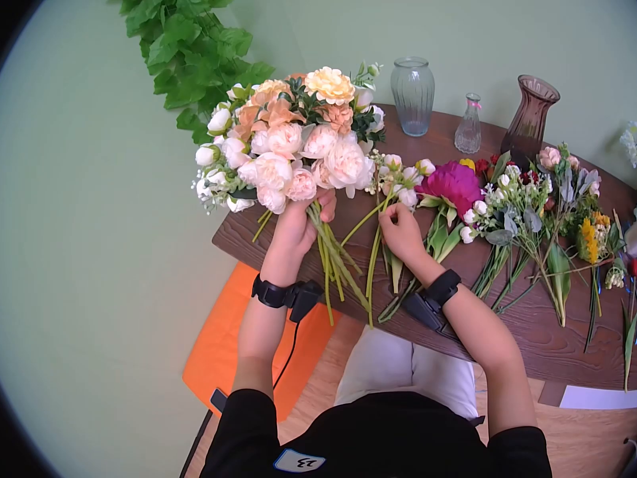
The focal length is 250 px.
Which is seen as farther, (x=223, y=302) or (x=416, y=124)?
(x=223, y=302)

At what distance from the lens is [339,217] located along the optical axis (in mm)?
498

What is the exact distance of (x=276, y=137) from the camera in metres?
0.20

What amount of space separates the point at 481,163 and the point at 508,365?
40.1 cm

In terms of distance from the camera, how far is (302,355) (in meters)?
0.89

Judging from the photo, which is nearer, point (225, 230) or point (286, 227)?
point (286, 227)

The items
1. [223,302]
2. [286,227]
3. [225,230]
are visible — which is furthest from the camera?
[223,302]

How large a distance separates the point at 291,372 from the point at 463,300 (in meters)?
0.80

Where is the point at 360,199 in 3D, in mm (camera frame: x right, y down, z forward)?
(85, -80, 490)

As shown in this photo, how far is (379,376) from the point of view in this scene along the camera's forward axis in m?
0.50

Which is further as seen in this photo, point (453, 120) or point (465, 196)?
point (453, 120)

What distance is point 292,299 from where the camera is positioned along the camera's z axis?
342 mm

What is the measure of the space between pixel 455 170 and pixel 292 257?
309mm

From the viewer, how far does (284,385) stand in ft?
2.75

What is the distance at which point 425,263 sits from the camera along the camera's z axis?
13.11 inches

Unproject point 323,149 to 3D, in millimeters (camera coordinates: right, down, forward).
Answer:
(3, -76, 200)

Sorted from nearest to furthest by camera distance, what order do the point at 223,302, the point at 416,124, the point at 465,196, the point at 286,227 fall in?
the point at 286,227
the point at 465,196
the point at 416,124
the point at 223,302

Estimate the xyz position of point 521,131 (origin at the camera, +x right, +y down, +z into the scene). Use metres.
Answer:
(0.419, -0.223, 0.340)

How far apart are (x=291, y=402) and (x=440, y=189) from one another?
1.08 metres

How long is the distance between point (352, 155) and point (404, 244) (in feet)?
0.65

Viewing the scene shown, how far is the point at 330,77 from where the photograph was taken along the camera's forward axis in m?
0.17

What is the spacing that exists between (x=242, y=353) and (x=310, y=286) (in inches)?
6.26

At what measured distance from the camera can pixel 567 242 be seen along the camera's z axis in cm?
29.8
